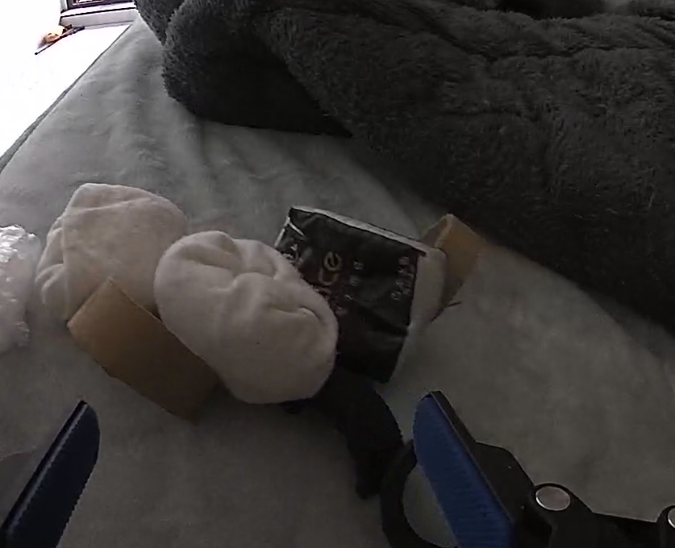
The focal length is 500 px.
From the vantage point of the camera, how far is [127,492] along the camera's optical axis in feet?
0.469

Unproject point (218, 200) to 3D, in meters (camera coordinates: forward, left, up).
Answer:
(0.272, 0.067, 0.042)

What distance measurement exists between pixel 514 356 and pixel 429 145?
12.3cm

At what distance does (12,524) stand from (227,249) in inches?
4.60

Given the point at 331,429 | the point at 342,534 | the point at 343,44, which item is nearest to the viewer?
the point at 342,534

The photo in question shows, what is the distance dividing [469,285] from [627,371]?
0.317ft

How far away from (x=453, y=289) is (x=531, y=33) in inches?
9.14

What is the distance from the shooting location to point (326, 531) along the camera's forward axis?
0.147 m

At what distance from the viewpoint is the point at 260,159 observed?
31.6 cm

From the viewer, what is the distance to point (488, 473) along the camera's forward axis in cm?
8.5

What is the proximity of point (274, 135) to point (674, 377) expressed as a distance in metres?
0.300

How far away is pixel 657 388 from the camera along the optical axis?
21.0 cm

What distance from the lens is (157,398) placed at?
5.77 inches

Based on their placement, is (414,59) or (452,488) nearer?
(452,488)

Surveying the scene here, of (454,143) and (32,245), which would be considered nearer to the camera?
(32,245)

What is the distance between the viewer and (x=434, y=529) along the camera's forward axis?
0.152 m

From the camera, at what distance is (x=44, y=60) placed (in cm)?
156.5

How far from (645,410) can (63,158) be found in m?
0.373

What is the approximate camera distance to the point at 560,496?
76 mm

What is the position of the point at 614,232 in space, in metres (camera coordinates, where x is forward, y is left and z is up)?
(0.233, -0.149, 0.021)

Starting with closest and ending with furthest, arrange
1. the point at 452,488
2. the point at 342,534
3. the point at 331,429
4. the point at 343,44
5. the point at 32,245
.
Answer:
the point at 452,488 < the point at 342,534 < the point at 331,429 < the point at 32,245 < the point at 343,44

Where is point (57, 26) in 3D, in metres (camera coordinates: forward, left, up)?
(1.812, 1.248, 1.163)
